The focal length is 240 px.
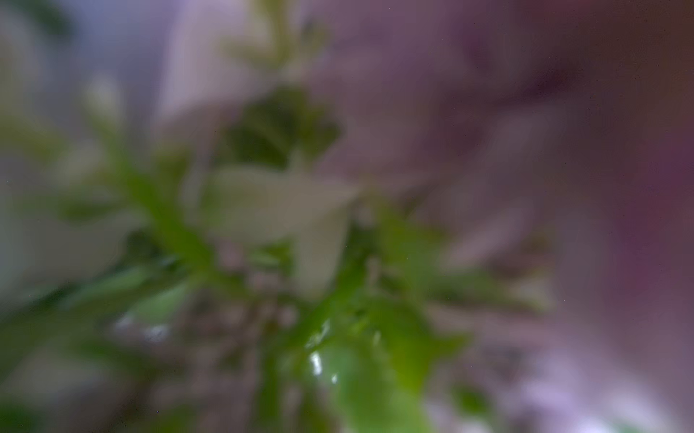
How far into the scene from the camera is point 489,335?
8.5 centimetres

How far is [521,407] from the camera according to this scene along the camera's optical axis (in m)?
0.064

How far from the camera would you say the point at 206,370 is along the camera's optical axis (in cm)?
7.6

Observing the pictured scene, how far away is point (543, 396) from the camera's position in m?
0.078

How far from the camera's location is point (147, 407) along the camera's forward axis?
64 mm

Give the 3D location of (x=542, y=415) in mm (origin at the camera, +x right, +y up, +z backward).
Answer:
(47, -46, -59)

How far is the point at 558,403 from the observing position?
0.078 meters

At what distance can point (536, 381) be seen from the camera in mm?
79

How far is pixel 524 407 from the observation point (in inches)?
2.48

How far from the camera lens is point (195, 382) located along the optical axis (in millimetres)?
75
